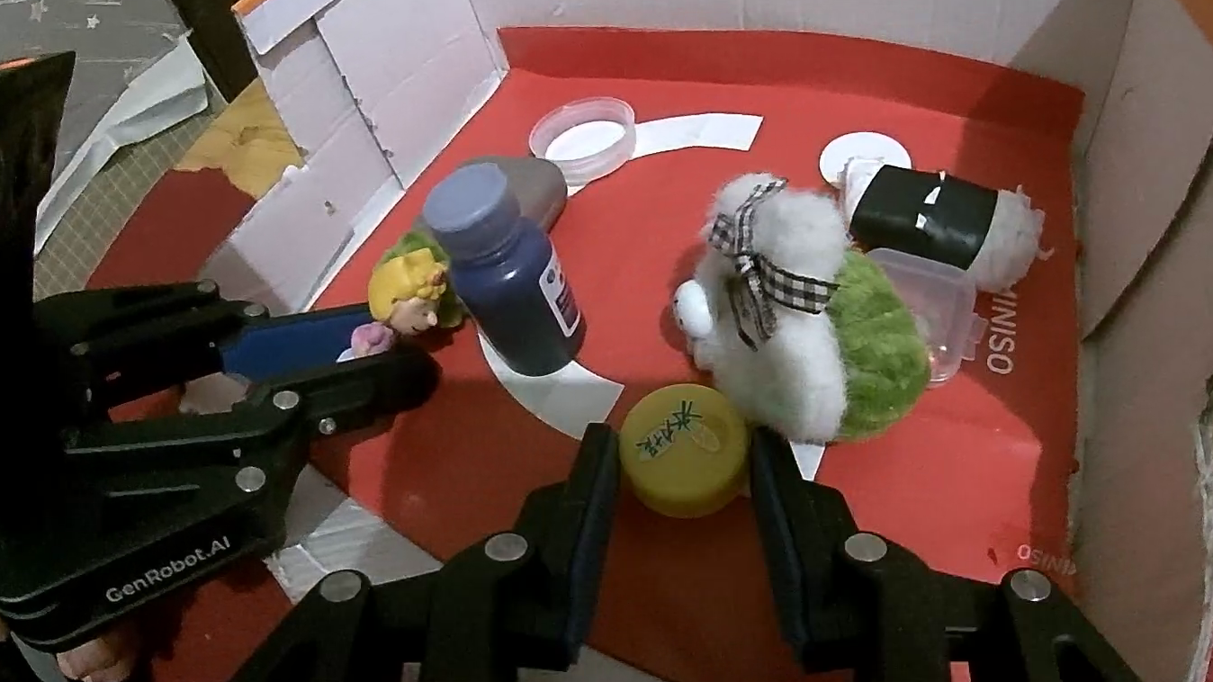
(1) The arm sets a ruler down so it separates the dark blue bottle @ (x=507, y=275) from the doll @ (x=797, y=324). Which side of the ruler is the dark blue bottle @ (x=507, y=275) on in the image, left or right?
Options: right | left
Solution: left
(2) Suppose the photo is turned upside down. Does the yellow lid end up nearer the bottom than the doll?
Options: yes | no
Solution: no
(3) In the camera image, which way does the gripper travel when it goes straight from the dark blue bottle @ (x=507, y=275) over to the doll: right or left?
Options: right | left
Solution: right
